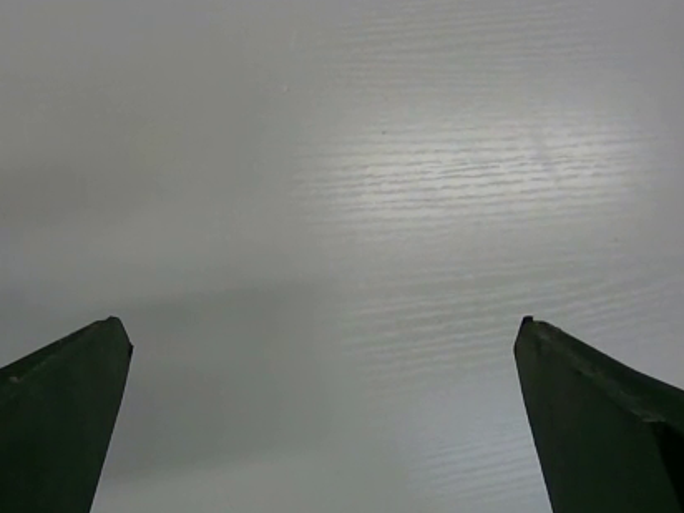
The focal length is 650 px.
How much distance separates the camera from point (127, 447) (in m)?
0.269

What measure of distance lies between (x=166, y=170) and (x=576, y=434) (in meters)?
0.200

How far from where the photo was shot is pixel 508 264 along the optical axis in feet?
0.952

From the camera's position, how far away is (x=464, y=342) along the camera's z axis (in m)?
0.290

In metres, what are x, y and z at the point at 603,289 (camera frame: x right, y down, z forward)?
(0.121, 0.015, 0.299)

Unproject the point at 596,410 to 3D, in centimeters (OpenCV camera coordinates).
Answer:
(4.0, 2.4, 10.2)

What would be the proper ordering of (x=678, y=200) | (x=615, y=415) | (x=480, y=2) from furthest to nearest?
1. (x=678, y=200)
2. (x=480, y=2)
3. (x=615, y=415)

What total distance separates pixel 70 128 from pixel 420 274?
15.5 cm

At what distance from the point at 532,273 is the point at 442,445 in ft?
0.287

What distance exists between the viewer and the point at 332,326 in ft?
0.917

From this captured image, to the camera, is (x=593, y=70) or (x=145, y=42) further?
(x=593, y=70)

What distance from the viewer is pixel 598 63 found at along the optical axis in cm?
28.9

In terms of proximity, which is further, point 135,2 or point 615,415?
point 135,2

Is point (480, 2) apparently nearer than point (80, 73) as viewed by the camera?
No

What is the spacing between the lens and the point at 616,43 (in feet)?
0.952

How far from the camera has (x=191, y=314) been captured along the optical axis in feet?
0.884

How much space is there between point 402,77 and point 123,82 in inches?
4.49

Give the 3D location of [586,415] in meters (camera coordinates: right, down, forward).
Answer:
(0.040, 0.026, 0.106)

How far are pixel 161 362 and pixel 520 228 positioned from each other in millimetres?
165

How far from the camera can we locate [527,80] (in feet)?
0.934

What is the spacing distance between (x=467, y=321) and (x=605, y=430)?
0.192 meters

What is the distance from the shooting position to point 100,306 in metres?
0.263

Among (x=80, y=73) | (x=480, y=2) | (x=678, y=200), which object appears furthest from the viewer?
(x=678, y=200)
